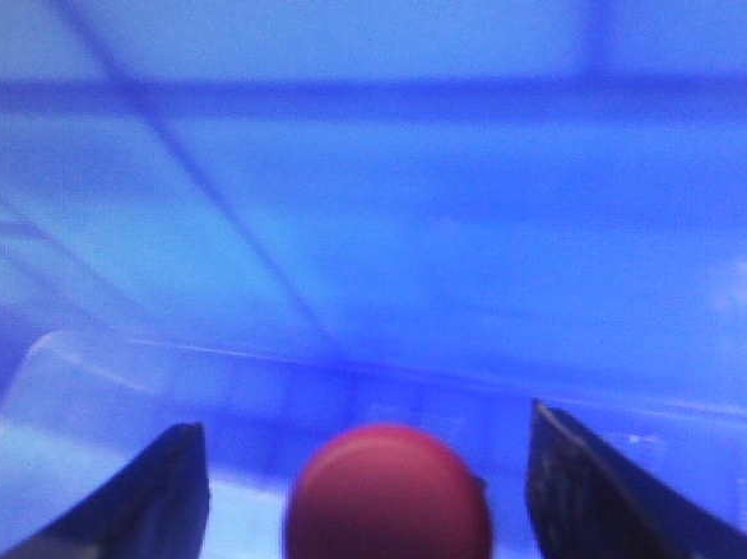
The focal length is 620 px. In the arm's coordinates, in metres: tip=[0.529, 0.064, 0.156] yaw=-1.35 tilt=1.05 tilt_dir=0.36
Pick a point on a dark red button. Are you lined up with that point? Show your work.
Dark red button: pixel (386, 520)
Going straight down, the gripper lands at: (367, 461)
Error right in the picture ≈ 0.003 m
Error up in the picture ≈ -0.012 m
Picture right, in the arm's axes = (cos(yaw), sin(yaw)) = (cos(-1.35), sin(-1.35)) = (0.219, -0.976)
Picture up, in the arm's axes = (-sin(yaw), cos(yaw)) = (0.976, 0.219)
Move = error right × picture right + error up × picture up = 0.003 × (0.219, -0.976) + (-0.012) × (0.976, 0.219) = (-0.011, -0.006) m
New position = tip + move = (0.529, 0.064) + (-0.011, -0.006) = (0.518, 0.058) m
Distance to move = √((-0.011)² + (-0.006)²) = 0.013 m
Lined up (within 0.02 m)? 0.013 < 0.02, so yes
